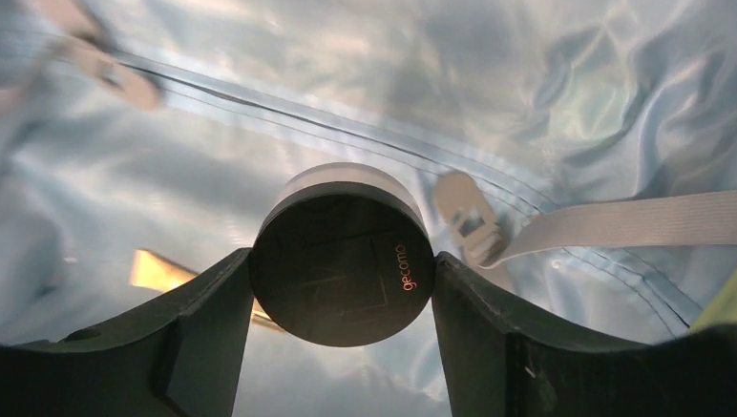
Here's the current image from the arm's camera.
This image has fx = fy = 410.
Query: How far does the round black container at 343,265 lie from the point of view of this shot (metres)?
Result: 0.130
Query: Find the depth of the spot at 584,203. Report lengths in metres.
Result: 0.232
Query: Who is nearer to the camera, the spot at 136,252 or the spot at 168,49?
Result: spot at 168,49
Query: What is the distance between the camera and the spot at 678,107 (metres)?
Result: 0.208
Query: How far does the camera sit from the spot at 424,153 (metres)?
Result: 0.262
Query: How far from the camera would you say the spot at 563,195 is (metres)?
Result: 0.242
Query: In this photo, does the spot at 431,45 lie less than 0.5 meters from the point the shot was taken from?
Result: yes
